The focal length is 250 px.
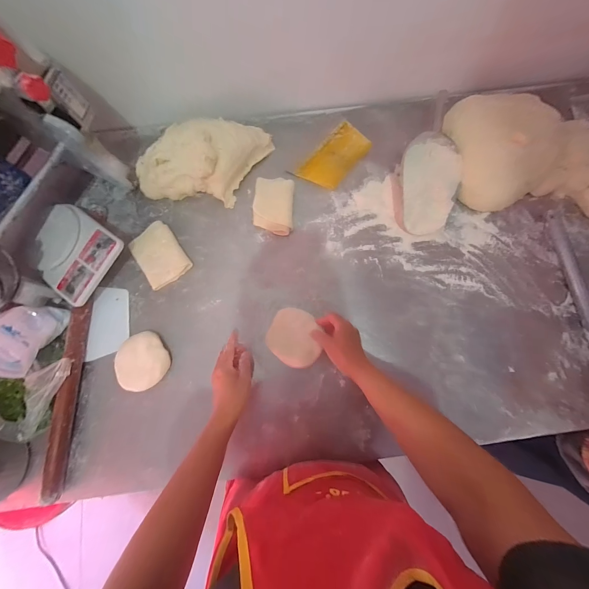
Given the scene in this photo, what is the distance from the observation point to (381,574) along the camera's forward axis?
6.59 inches

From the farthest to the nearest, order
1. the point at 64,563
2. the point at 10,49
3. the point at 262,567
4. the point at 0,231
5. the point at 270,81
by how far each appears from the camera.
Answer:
1. the point at 64,563
2. the point at 270,81
3. the point at 0,231
4. the point at 10,49
5. the point at 262,567

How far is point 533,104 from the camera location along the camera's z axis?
52.4 cm

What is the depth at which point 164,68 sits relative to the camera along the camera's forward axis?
532mm

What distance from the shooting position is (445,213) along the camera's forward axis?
0.552 m

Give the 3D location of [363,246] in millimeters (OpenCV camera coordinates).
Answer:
(151, -106, 556)

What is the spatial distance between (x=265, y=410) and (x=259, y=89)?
2.407 feet

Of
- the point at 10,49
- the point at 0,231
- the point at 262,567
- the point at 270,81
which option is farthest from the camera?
the point at 270,81

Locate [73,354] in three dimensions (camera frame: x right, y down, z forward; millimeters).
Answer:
(-432, 117, 492)

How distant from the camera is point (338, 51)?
59.3 centimetres

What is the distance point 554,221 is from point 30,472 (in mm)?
1187

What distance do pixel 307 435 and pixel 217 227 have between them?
476 millimetres

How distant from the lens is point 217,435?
1.242 feet

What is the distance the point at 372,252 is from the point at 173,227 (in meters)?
0.449

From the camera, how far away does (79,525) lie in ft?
3.633

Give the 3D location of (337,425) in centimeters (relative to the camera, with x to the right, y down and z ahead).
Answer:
(8.3, 25.5, 49.0)

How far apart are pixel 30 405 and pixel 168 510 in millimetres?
336

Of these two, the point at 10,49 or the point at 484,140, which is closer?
the point at 10,49

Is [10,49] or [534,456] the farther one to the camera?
[534,456]

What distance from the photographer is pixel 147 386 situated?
0.482 metres

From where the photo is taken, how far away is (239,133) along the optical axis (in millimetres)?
553

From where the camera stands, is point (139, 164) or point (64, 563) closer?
point (139, 164)

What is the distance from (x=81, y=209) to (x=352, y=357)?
62.3 cm
